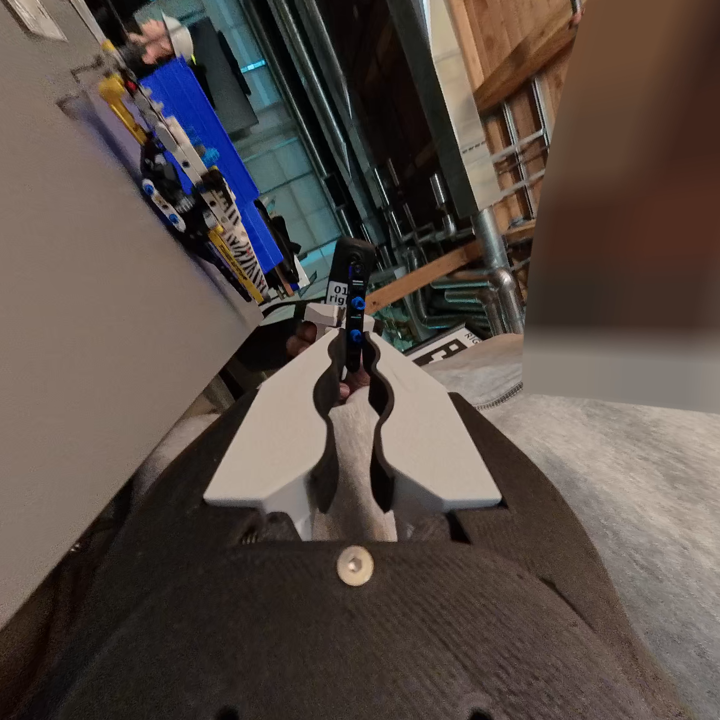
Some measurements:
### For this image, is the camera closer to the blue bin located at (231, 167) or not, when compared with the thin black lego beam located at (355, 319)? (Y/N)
N

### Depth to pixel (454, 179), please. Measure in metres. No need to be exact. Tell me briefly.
The depth is 2.7m.

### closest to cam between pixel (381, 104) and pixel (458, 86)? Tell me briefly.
That's pixel (458, 86).

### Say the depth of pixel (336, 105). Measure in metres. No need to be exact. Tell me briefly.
It's about 4.5m away.

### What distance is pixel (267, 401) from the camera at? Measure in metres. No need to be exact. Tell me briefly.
Maybe 0.1m.

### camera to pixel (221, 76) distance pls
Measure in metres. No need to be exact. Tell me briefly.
Roughly 4.9m.

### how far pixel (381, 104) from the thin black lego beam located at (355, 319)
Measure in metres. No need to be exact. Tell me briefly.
roughly 5.2m

